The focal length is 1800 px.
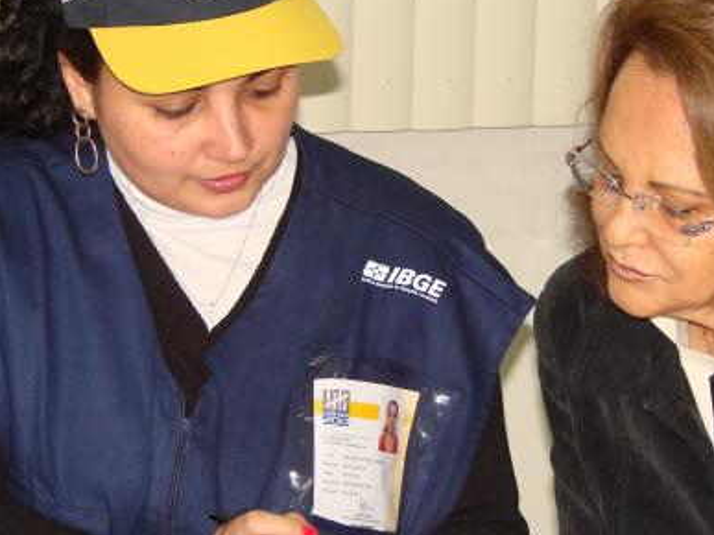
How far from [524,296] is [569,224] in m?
0.96

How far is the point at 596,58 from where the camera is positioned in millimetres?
2185

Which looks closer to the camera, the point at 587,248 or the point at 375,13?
the point at 587,248

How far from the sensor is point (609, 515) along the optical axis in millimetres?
2201

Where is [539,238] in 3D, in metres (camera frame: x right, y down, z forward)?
(0.32, -0.05, 3.18)

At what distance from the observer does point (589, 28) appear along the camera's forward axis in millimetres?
3048

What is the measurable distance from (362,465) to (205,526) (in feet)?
0.66

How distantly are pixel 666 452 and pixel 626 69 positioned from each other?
47cm

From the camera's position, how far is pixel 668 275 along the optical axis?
2.02m

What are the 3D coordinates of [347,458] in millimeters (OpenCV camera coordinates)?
(-11, 226, 2124)

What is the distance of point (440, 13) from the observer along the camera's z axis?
3.00m

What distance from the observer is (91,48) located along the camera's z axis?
2.10m

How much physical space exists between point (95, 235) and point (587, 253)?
0.62 metres

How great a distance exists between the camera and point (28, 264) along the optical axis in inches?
84.5

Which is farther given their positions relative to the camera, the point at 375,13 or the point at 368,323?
the point at 375,13

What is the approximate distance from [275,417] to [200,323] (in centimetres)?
15

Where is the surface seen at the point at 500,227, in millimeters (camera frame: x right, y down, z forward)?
(255, -70, 3172)

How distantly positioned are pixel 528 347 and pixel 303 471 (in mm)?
1087

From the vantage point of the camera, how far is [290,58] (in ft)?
6.60

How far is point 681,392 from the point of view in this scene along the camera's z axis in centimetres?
216
